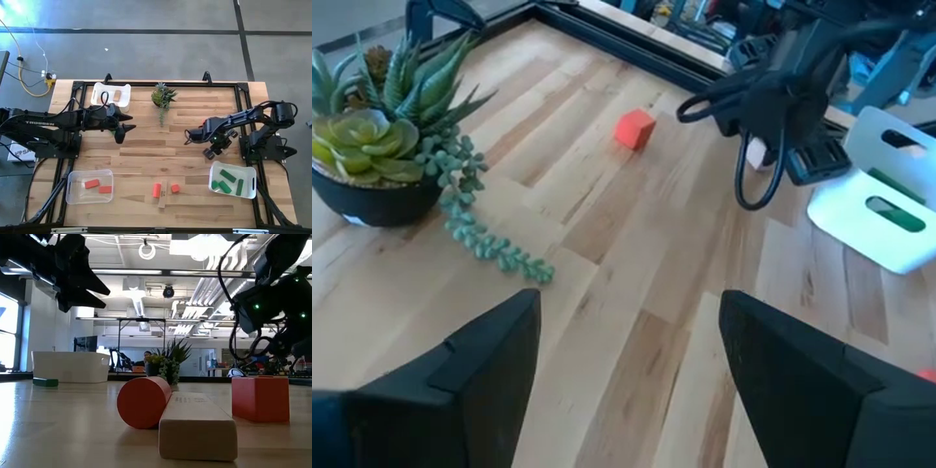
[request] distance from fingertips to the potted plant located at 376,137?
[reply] 23.9 cm.
